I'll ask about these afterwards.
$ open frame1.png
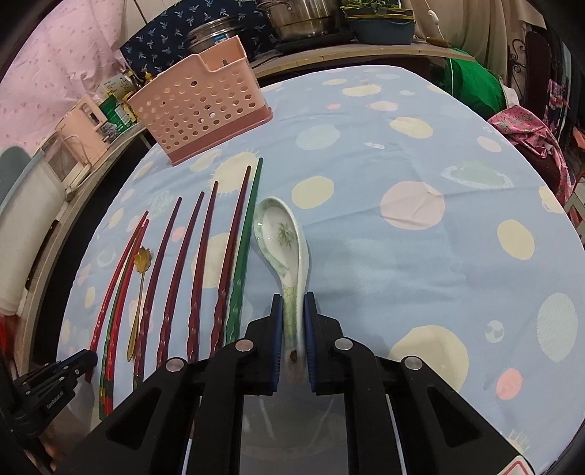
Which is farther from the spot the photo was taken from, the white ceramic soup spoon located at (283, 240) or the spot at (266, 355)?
The white ceramic soup spoon located at (283, 240)
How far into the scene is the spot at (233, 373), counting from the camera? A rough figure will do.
Around 6 cm
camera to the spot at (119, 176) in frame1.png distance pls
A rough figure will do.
Around 53 cm
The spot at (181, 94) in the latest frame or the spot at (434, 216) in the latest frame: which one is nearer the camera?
The spot at (434, 216) in the latest frame
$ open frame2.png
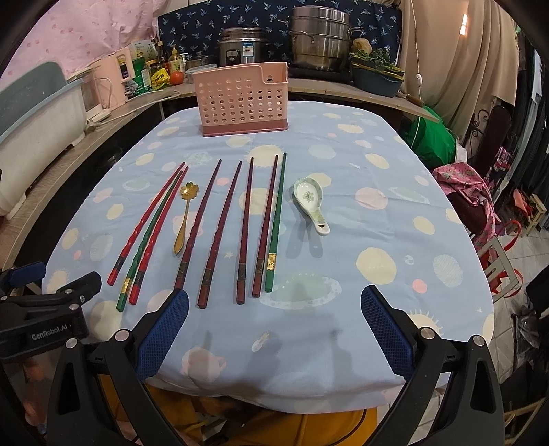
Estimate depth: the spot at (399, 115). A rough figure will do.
Around 70 cm
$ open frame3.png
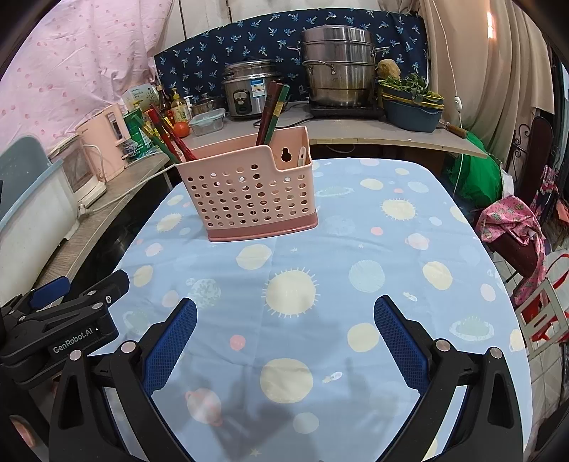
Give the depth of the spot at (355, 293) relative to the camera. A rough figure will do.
Around 25 cm
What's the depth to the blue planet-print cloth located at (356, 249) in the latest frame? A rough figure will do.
Around 30 cm
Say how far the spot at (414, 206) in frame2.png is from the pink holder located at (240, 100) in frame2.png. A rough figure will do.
Around 36 cm
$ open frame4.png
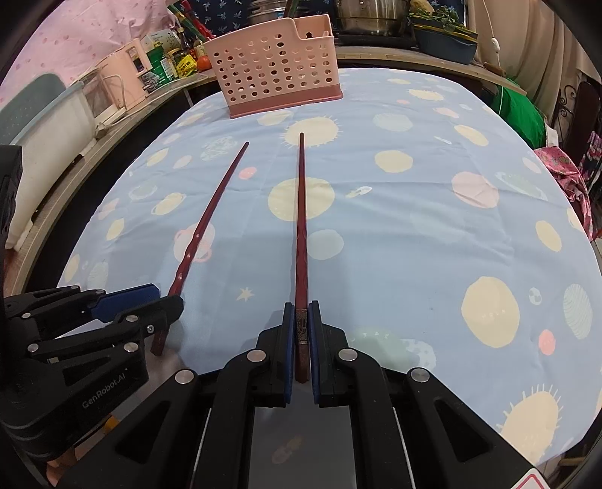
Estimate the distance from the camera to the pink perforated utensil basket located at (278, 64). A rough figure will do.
Around 25 cm
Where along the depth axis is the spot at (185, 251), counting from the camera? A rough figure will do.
Around 17 cm
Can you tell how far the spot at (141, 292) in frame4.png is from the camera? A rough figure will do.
Around 14 cm
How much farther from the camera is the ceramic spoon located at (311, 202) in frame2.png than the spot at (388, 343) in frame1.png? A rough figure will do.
16 cm
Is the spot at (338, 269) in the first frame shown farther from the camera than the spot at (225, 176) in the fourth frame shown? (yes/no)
No
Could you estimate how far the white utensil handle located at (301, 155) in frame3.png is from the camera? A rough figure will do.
Around 31 cm
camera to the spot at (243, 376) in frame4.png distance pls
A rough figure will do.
Around 6 cm
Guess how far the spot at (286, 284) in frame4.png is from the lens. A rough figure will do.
Around 14 cm
